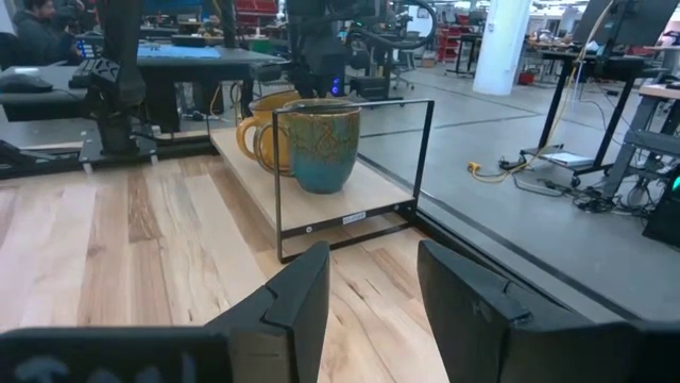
Q: Tell me, which is farther from the gripper's fingertips: the shelf board at (369, 192) or the speckled olive-and-teal glazed mug? Return JSON.
A: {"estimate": "shelf board"}
Q: From the gripper's fingertips, is the black frame bar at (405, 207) at most 90 cm away in a straight line? Return JSON.
A: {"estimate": true}
